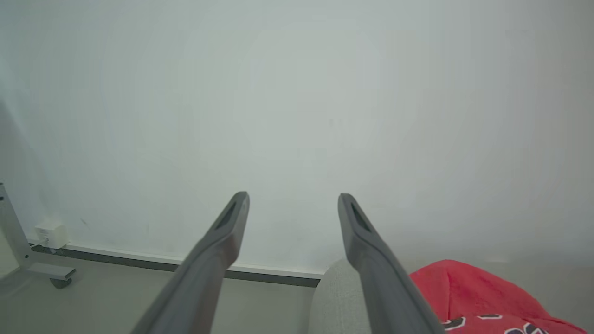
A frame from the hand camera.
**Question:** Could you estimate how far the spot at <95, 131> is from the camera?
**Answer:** Looks like 675 mm.

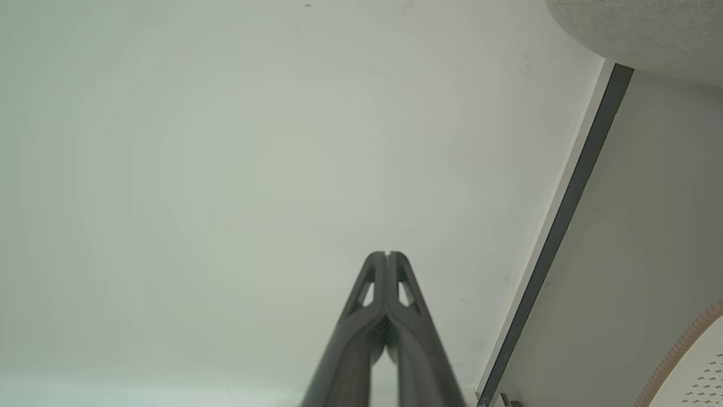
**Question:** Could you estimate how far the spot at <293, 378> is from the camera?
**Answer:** Looks like 978 mm.

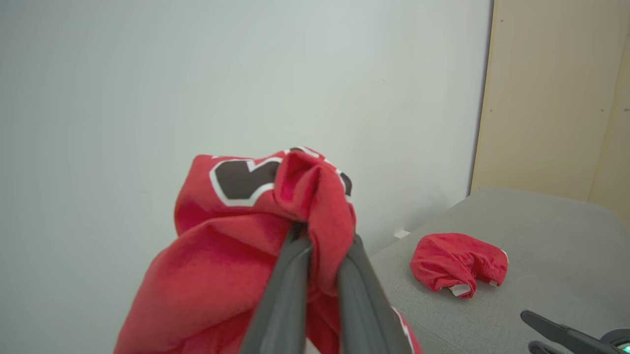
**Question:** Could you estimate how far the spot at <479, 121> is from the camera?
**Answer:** Looks like 1449 mm.

